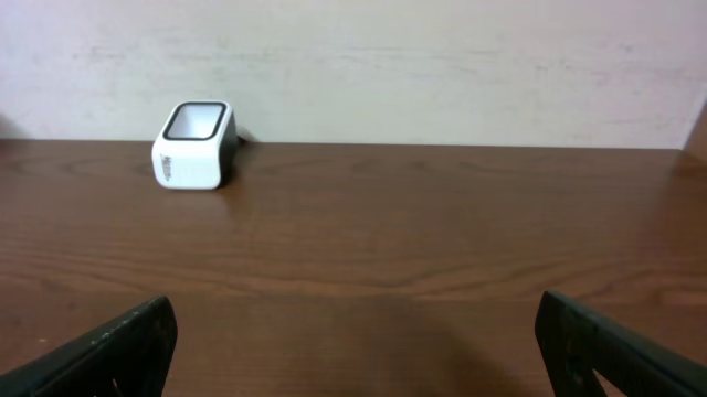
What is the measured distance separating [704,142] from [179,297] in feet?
2.496

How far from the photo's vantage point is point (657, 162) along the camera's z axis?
547 millimetres

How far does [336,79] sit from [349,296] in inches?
14.10

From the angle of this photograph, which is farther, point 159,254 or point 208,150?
point 208,150

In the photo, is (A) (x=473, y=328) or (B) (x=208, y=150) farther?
(B) (x=208, y=150)

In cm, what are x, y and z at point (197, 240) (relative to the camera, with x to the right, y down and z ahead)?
(-16.2, 4.7, 37.9)

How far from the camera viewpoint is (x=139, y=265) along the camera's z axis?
346 mm

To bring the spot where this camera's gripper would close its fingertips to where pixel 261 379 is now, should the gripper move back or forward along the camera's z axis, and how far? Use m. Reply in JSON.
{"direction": "forward", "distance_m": 0.153}

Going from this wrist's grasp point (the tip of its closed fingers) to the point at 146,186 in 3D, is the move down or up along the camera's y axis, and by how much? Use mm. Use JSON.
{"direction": "up", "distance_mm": 48}

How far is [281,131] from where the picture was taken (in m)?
0.600

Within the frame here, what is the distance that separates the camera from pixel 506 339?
0.277m

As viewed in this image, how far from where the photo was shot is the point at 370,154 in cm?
56.3

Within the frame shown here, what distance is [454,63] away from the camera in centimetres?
53.3

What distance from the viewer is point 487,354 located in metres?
0.265

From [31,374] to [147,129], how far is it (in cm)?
63.3

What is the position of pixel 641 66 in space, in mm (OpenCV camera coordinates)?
(431, -193, 525)

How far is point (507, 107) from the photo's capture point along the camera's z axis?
1.849 feet

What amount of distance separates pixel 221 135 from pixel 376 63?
25.0 cm

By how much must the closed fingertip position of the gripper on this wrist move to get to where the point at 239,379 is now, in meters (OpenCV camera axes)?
(-0.077, 0.093, 0.153)

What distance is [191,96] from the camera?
1.881 ft

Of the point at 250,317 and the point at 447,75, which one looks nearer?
the point at 250,317

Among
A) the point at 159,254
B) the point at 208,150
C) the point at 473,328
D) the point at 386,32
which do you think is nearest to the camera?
the point at 473,328

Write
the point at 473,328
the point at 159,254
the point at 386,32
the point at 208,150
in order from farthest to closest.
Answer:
1. the point at 386,32
2. the point at 208,150
3. the point at 159,254
4. the point at 473,328

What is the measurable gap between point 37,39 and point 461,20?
0.628 m

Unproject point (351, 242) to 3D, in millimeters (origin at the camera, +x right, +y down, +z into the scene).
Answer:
(2, 47, 378)

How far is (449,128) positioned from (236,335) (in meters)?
0.453

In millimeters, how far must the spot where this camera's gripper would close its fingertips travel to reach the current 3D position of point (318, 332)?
201
